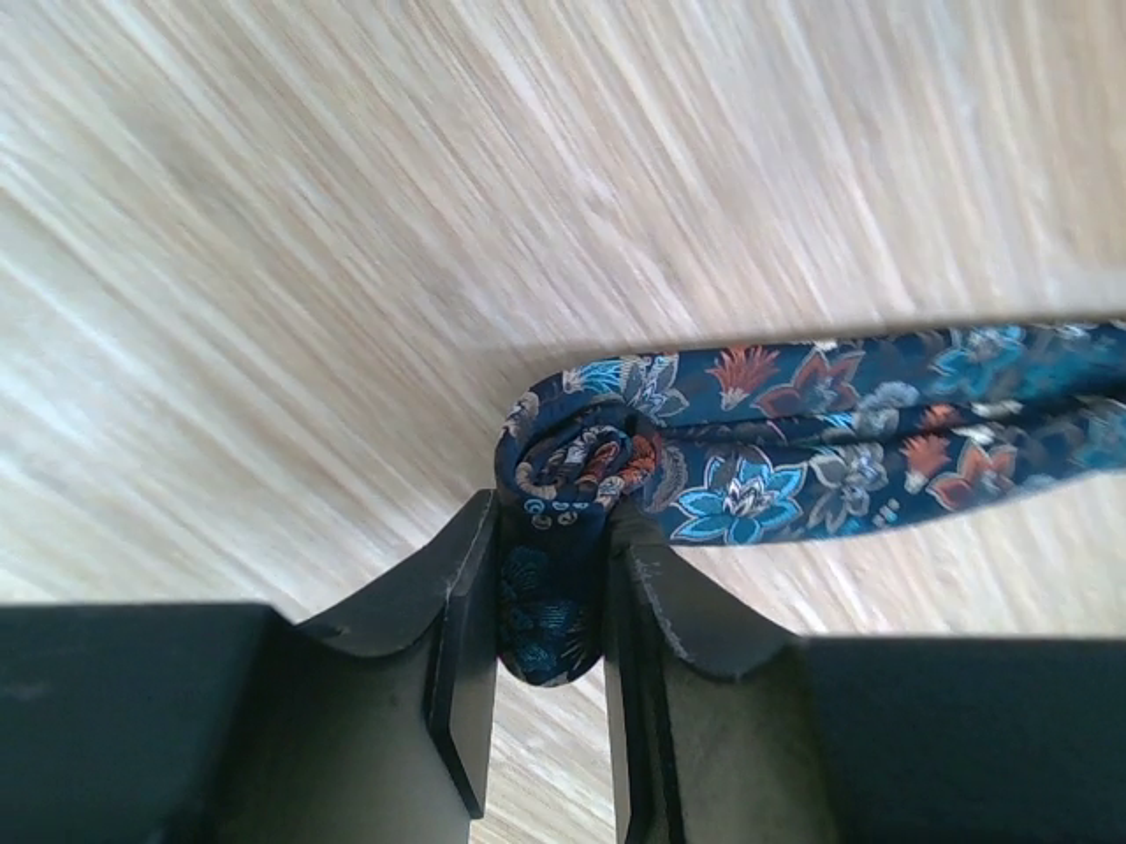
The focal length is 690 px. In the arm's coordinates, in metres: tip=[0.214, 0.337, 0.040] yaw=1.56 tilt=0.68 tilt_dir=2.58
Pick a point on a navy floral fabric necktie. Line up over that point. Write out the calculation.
Navy floral fabric necktie: at (831, 438)
Spot straight below the gripper: (552, 504)
Gap right in the picture ≈ 0.092 m
Gap up in the picture ≈ -0.002 m
Picture right, in the arm's axes = (cos(yaw), sin(yaw)) = (cos(1.56), sin(1.56)) = (0.011, 1.000)
Picture up, in the arm's axes = (-sin(yaw), cos(yaw)) = (-1.000, 0.011)
Move = gap right × picture right + gap up × picture up = 0.092 × (0.011, 1.000) + (-0.002) × (-1.000, 0.011) = (0.003, 0.092) m
Target = tip + move = (0.214, 0.337) + (0.003, 0.092) = (0.217, 0.429) m
Length of the move = √(0.003² + 0.092²) = 0.092 m
Lined up to begin with (within 0.02 m)? 0.092 ≥ 0.02, so no
